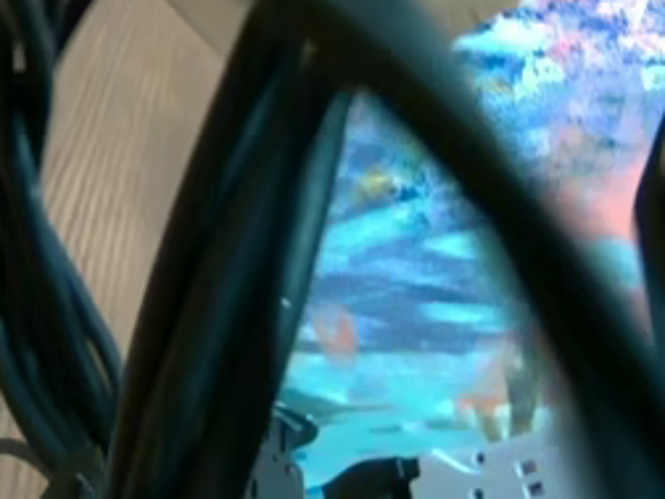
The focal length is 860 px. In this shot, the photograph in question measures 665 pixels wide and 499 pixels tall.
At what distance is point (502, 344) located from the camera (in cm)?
128.3

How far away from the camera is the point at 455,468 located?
0.477 metres

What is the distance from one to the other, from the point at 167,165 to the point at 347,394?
71.1cm

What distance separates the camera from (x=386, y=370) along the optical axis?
1331mm

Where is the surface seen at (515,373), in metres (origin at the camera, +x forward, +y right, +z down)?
(1.317, 0.248, 0.173)

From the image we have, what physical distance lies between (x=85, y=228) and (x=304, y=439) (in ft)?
0.770

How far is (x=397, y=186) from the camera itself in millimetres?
1098

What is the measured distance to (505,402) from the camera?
4.467 feet

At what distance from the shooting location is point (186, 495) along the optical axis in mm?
80

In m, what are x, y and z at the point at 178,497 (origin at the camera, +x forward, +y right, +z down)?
(0.080, -0.015, 0.023)

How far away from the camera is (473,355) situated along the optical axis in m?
1.301

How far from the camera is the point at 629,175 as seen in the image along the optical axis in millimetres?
1086

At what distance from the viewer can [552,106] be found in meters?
1.014

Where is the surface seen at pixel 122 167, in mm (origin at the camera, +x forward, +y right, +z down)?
(681, -171, -66)
